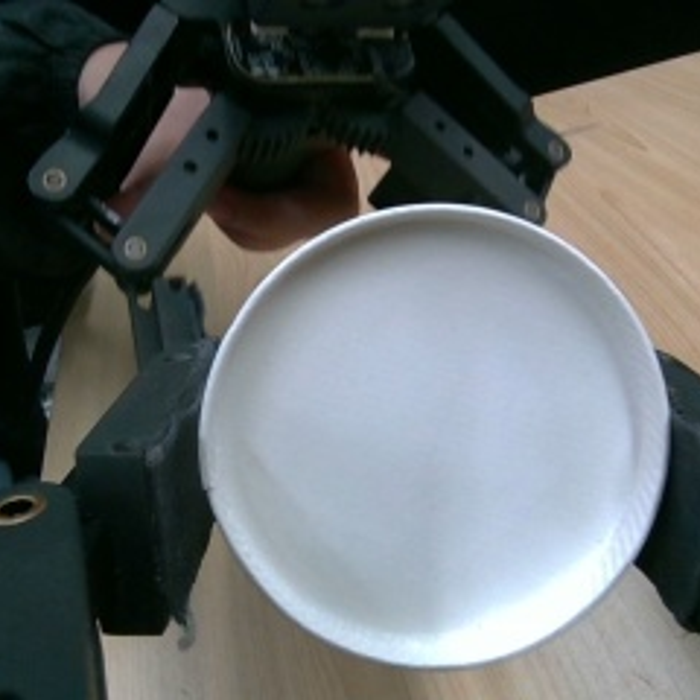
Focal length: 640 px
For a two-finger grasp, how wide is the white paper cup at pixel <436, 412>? About 5.7 centimetres
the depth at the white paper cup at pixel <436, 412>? About 8.2 centimetres
